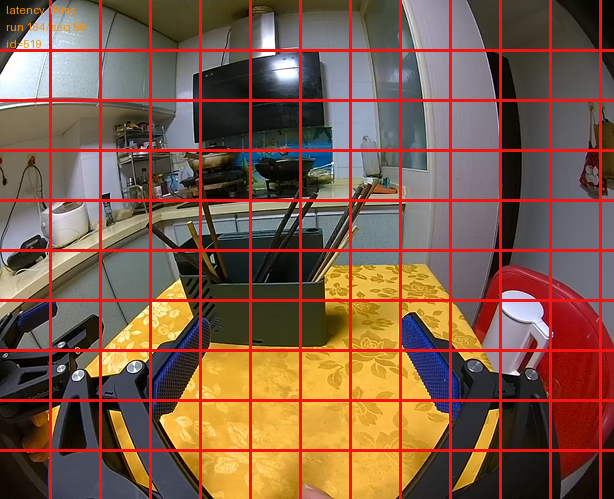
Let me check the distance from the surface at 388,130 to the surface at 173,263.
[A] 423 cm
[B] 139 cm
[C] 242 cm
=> [B] 139 cm
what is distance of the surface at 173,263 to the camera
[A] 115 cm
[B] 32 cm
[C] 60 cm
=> [A] 115 cm
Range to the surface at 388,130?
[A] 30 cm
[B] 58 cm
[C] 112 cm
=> [C] 112 cm
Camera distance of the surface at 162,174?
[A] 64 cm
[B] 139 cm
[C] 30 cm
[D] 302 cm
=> [B] 139 cm
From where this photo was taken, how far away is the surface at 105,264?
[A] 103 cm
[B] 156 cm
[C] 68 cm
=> [C] 68 cm
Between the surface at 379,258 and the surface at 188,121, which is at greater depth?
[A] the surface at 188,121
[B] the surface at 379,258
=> [A] the surface at 188,121
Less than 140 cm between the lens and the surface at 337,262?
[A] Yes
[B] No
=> [A] Yes
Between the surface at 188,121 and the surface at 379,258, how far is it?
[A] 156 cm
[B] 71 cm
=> [A] 156 cm
